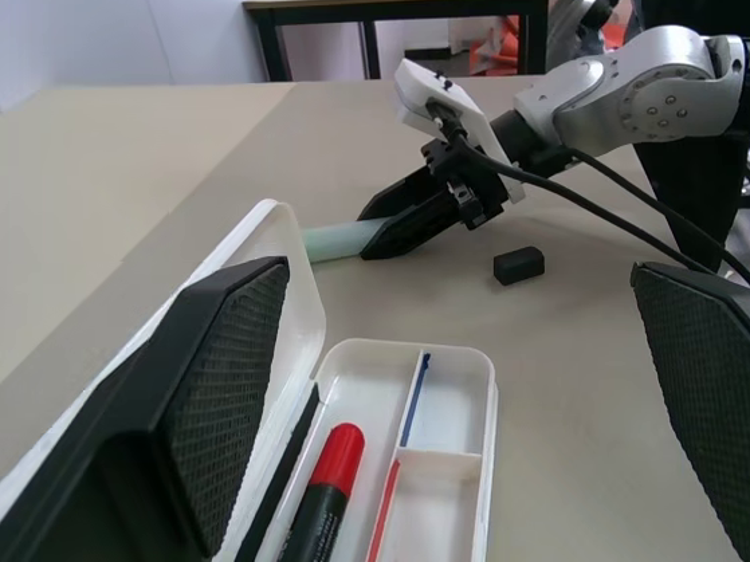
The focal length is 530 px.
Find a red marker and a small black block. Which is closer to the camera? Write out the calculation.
Red marker: at (317, 521), depth ≈ 19.9 cm
Small black block: at (517, 266), depth ≈ 32.2 cm
Comparison: 19.9 < 32.2
Closer to the camera: red marker
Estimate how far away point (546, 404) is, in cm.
25.2
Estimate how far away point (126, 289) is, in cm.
36.5
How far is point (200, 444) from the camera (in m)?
0.06
